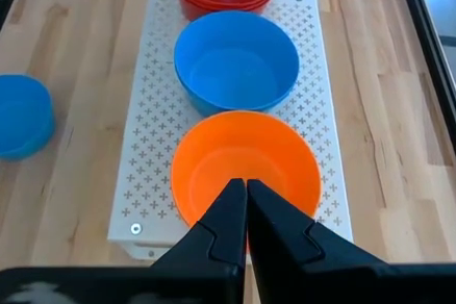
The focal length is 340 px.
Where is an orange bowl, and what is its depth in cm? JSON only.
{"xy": [242, 145], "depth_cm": 30.2}
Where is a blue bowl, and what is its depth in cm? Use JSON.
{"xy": [4, 114], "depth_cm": 47.0}
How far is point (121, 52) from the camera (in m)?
0.543
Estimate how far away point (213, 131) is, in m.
0.288
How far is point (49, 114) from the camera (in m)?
0.445
